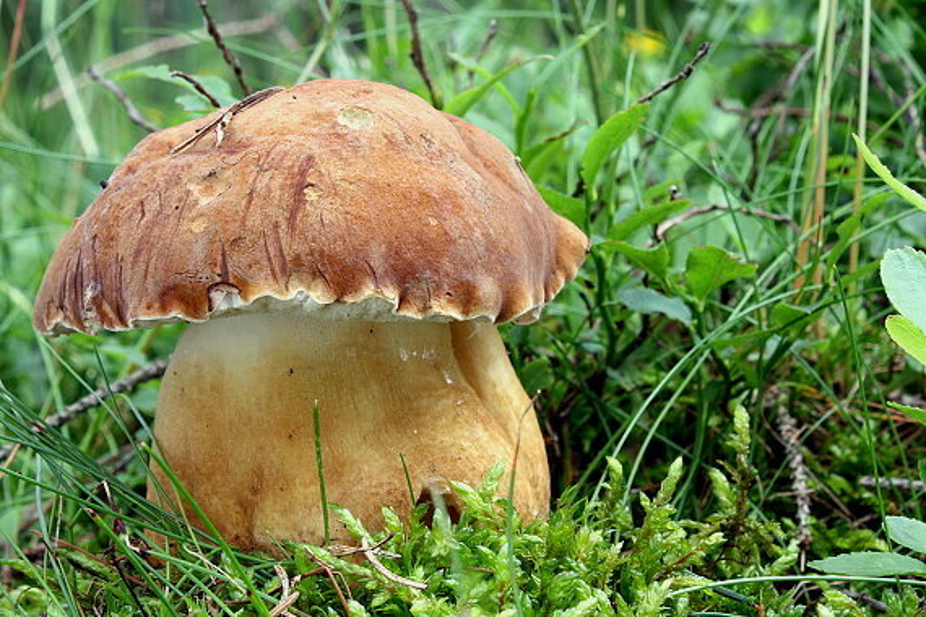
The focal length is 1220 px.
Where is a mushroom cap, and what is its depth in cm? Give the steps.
Location: (312, 221)
Endpoints: (64, 241), (580, 231)
Span in pixels = √((580 − 64)² + (241 − 231)²) = 516 px
Physical span ≈ 12.9 cm
Distance = focal length × physical span / span in pixels = 1220 × 12.9 / 516 = 30.5 cm
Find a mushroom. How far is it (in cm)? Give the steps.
Location: (322, 304)
Endpoints: (69, 231), (507, 358)
Span in pixels = √((507 − 69)² + (358 − 231)²) = 456 px
Physical span ≈ 12.0 cm
Distance = focal length × physical span / span in pixels = 1220 × 12.0 / 456 = 32.1 cm
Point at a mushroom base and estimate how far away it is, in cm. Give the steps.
Location: (359, 422)
Endpoints: (155, 429), (535, 416)
Span in pixels = √((535 − 155)² + (429 − 416)²) = 380 px
Physical span ≈ 10.4 cm
Distance = focal length × physical span / span in pixels = 1220 × 10.4 / 380 = 33.4 cm
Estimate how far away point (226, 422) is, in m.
0.333
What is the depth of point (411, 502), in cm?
32.7
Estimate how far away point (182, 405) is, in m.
0.342
